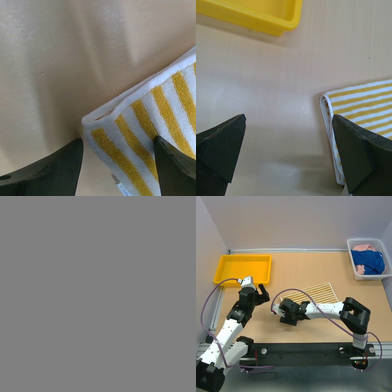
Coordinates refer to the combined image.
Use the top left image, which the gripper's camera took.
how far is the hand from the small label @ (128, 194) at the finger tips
The small label @ (128, 194) sits 7.1 cm from the gripper's fingertips.
